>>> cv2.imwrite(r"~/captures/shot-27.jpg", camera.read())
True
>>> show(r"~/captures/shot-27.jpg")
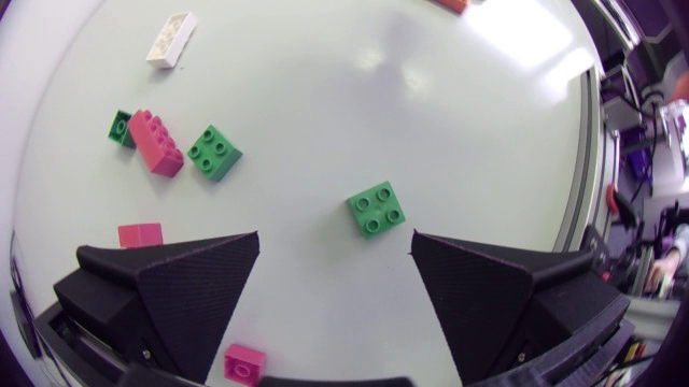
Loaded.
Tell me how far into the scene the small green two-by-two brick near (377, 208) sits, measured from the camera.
I'd estimate 16.3cm.
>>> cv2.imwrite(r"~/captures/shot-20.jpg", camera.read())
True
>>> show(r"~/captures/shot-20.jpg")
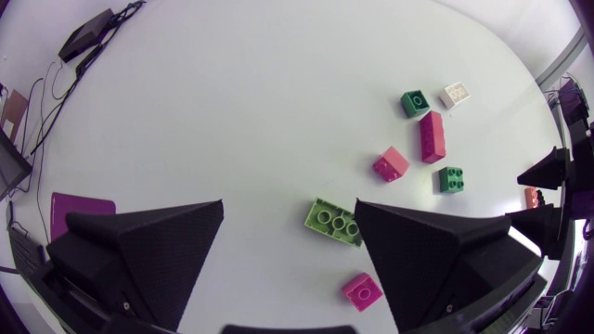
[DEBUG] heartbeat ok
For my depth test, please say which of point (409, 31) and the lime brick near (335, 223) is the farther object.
Point (409, 31), I'd say.
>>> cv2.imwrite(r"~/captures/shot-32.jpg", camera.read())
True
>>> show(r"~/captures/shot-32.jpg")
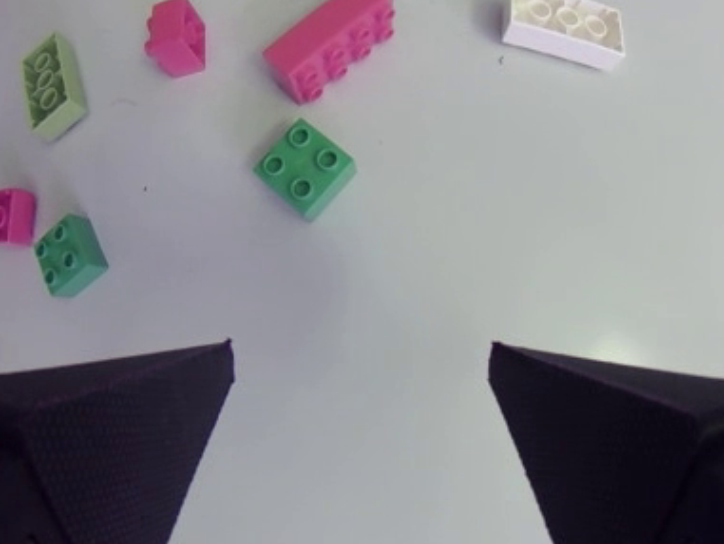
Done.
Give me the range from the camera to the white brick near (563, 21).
Roughly 17.3cm.
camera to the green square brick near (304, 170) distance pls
17.5cm, roughly.
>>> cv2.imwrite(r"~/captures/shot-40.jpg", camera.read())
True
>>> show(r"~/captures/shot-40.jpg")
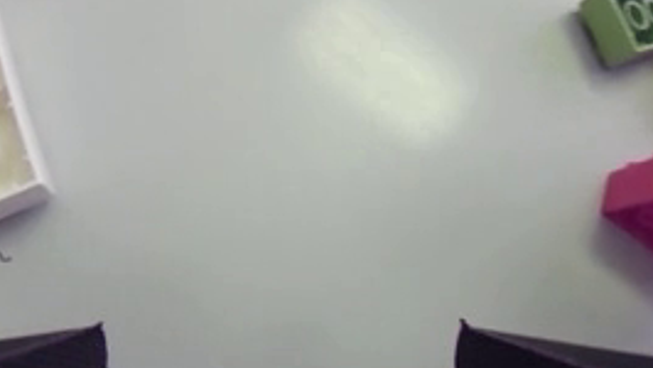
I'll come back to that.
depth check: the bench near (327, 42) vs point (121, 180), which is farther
It would be the bench near (327, 42).
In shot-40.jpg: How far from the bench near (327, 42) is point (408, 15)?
Somewhere around 3.4cm.
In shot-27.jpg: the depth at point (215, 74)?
Around 19.8cm.
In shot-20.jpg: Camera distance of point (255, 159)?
24.1cm or so.
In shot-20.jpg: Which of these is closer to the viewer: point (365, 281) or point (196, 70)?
Point (365, 281) sits closer.
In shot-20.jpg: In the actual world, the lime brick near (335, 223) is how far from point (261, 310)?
roughly 12.9cm
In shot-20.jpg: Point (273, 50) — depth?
The depth is 30.1cm.
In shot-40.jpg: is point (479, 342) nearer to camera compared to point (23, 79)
Yep.
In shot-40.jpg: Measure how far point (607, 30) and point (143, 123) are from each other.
I get 18.5cm.
